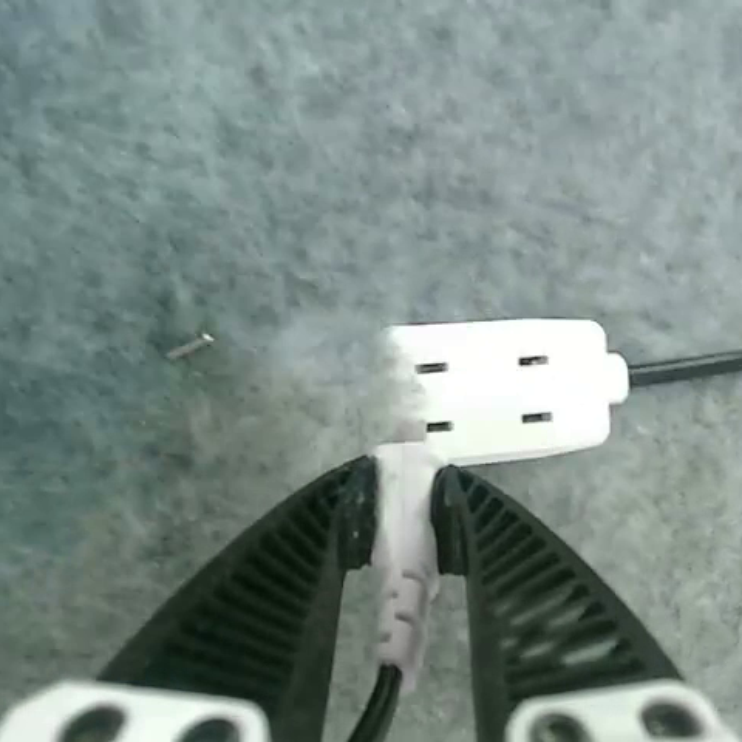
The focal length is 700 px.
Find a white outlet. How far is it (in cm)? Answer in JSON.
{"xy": [510, 390], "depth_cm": 14.7}
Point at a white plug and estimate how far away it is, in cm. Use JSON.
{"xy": [405, 572], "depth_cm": 12.3}
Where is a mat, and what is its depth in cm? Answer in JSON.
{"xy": [719, 155], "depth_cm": 17.3}
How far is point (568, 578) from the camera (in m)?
0.099
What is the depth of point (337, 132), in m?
0.146
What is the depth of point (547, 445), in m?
0.152
